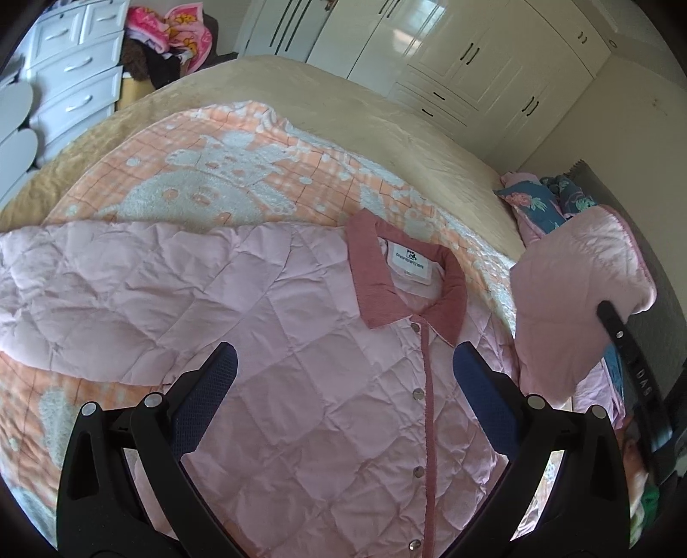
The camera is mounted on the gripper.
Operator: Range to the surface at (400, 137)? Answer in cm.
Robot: It's about 89.4cm away.
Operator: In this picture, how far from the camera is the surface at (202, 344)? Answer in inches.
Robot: About 8.2in from the camera.
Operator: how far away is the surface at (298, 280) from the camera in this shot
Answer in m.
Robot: Roughly 0.303m.
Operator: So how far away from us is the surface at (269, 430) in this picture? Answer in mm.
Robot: About 198mm from the camera.
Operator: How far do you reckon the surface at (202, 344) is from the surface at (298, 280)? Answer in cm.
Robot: I get 13.3cm.
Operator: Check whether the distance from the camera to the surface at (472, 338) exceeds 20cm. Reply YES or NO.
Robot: YES
